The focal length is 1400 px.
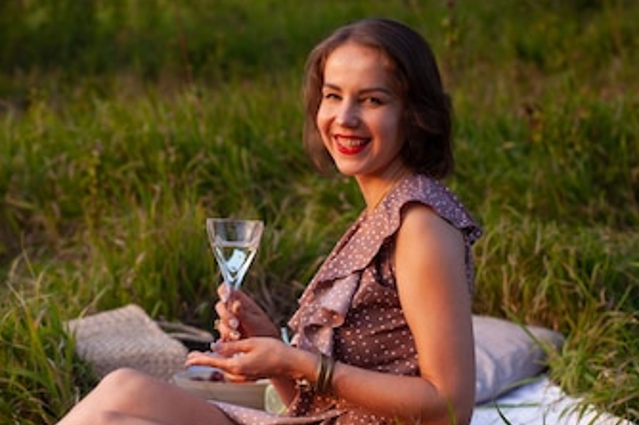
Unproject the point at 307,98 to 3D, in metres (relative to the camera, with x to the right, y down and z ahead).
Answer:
(-0.03, -0.26, 3.27)

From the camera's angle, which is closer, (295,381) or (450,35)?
(295,381)

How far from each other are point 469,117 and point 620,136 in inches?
26.1

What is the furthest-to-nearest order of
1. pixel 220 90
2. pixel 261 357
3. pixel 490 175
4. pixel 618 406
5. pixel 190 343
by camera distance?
pixel 220 90 > pixel 490 175 > pixel 190 343 > pixel 618 406 > pixel 261 357

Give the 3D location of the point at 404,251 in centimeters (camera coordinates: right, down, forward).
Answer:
(18, 8, 299)

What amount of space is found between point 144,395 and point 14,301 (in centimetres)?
144

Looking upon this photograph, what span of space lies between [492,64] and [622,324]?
10.2ft

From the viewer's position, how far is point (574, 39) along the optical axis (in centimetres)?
739

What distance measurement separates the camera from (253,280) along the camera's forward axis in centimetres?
508

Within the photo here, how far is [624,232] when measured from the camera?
5686mm

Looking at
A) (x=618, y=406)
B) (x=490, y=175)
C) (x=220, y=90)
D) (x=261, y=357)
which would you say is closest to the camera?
(x=261, y=357)

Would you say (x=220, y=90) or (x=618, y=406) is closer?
(x=618, y=406)

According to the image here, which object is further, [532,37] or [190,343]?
[532,37]

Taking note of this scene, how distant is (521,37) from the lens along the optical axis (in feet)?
24.9

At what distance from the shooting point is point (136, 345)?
446 cm

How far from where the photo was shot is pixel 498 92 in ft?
21.5

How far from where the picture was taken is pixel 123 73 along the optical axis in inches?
295

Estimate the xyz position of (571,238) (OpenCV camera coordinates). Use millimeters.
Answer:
(920, 95, 5229)

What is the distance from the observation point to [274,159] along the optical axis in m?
5.89

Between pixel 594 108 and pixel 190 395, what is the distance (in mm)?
3009

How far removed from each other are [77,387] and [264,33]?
169 inches

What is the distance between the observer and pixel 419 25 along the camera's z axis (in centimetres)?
774

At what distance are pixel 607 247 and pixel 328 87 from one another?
2.28 metres
